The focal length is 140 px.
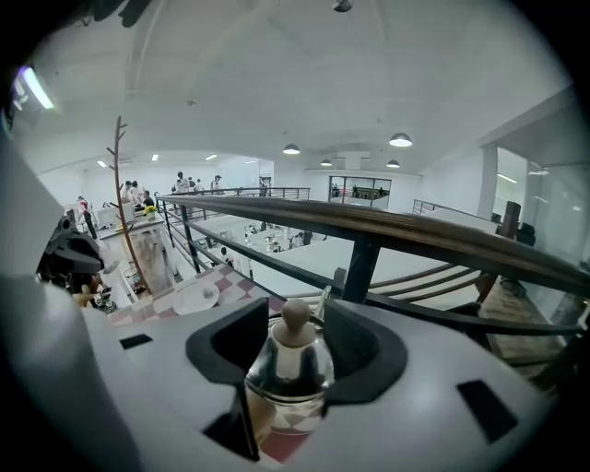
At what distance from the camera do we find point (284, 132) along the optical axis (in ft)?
13.750

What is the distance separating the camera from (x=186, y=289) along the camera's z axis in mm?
391

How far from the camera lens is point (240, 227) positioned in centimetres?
458.7

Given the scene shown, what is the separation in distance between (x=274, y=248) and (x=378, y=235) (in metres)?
6.522

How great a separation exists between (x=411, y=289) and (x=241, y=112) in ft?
16.921

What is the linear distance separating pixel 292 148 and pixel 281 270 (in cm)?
435.0

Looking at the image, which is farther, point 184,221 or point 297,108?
point 297,108

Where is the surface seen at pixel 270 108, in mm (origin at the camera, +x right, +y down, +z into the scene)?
(-689, -3381, 2924)

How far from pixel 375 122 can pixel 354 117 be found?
62.2 cm

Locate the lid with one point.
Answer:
(290, 367)

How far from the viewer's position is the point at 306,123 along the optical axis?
3.703 m

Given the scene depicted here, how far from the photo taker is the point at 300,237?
267.95 inches

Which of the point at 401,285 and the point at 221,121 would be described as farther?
the point at 221,121

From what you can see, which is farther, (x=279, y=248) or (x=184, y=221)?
(x=279, y=248)

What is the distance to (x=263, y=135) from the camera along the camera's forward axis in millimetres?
4084

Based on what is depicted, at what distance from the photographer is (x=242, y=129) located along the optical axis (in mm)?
3487

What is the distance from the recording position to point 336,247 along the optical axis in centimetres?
197.7

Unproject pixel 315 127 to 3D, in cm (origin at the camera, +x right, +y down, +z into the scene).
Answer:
(64.1, -350.7, 387.5)
